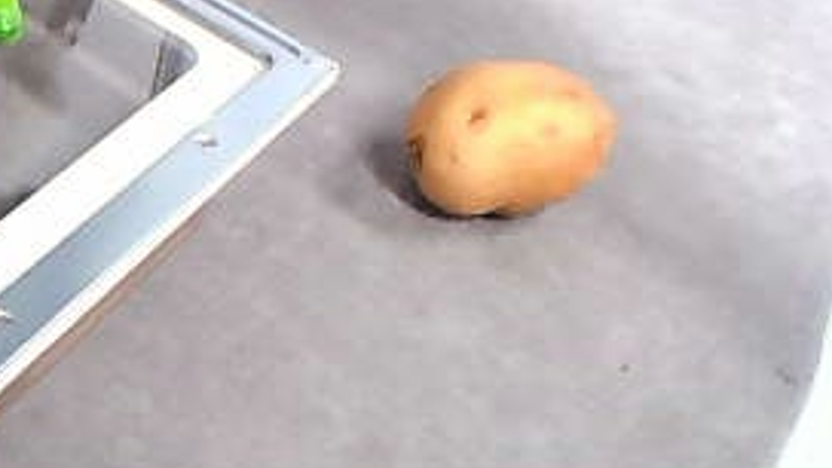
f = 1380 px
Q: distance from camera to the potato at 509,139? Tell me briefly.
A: The potato at 509,139 is at a depth of 55.2 centimeters.
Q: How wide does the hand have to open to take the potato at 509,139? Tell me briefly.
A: The real width of the potato at 509,139 is roughly 8.7 centimeters.
